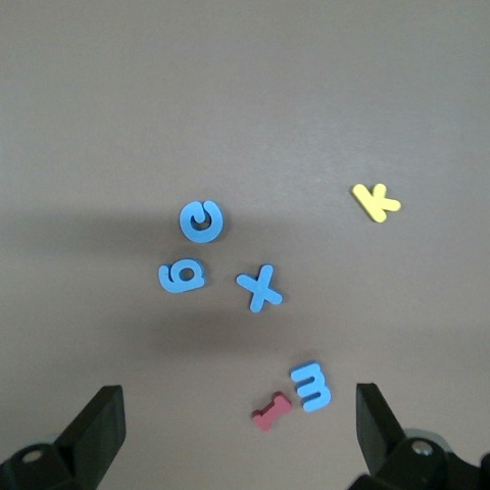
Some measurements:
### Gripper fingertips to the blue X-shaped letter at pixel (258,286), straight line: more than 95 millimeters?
Yes.

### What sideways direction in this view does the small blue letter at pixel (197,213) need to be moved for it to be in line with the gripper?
Right.

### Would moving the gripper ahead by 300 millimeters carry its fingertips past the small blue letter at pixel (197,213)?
Yes.

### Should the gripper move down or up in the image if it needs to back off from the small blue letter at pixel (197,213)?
Down.

